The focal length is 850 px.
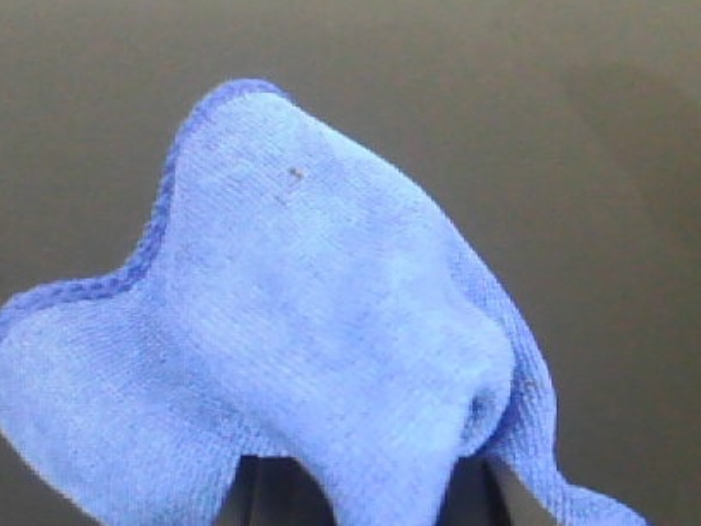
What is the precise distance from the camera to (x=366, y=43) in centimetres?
59.3

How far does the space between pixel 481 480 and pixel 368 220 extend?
0.046 m

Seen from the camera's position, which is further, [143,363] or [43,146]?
[43,146]

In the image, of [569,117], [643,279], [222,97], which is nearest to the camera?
[222,97]

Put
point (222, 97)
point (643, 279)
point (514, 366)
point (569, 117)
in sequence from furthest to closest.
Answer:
point (569, 117) > point (643, 279) > point (222, 97) > point (514, 366)

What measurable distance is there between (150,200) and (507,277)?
0.202 metres

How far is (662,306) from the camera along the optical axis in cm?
46.4

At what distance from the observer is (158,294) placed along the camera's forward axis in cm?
14.0

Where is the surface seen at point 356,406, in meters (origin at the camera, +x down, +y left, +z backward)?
(0.019, -0.001, -0.109)

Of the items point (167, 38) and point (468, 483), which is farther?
point (167, 38)

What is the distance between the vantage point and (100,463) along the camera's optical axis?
0.423 ft

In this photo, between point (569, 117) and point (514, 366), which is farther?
point (569, 117)

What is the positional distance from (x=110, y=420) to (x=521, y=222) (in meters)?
0.393

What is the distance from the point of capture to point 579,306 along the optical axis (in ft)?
1.504

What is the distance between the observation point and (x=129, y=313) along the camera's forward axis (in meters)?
0.142

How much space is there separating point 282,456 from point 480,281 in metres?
0.047

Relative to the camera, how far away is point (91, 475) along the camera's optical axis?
0.131 metres

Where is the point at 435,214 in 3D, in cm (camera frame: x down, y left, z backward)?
(-0.8, -1.4, -13.9)

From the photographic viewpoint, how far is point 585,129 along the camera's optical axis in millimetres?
556

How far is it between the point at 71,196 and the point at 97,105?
0.078m

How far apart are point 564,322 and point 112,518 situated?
1.163 ft

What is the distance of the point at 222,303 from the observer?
0.129 metres

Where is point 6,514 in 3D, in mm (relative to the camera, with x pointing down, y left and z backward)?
(105, 144, -357)
